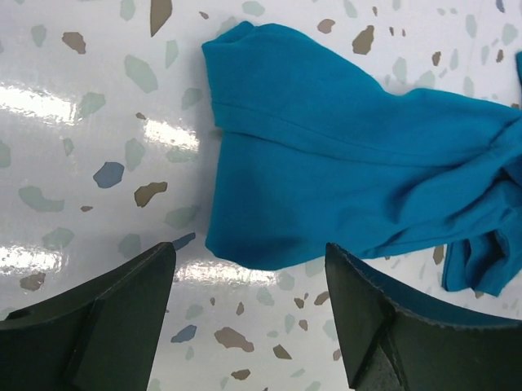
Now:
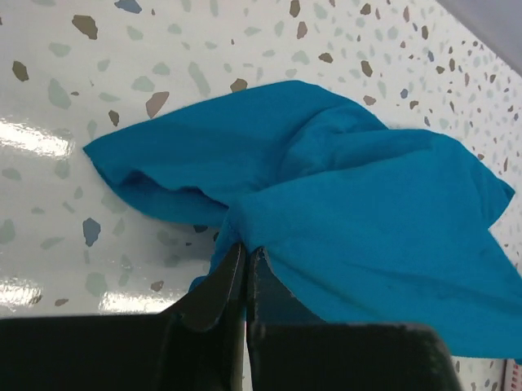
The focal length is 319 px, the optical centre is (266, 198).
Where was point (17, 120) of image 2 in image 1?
out of view
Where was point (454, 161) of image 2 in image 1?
out of view
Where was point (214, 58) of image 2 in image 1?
out of view
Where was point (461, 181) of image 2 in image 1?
out of view
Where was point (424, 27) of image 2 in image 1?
out of view
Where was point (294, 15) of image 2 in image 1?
out of view
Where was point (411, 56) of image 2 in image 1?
out of view
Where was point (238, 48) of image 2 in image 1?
out of view
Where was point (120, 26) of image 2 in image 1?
out of view
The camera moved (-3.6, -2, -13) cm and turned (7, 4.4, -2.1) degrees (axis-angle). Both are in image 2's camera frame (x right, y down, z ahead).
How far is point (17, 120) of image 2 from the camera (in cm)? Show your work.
In image 1: out of view, so can't triangulate
Depth by eye: about 22.2 cm
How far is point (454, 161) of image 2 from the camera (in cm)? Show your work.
In image 1: out of view, so can't triangulate
Depth by eye: about 41.2 cm
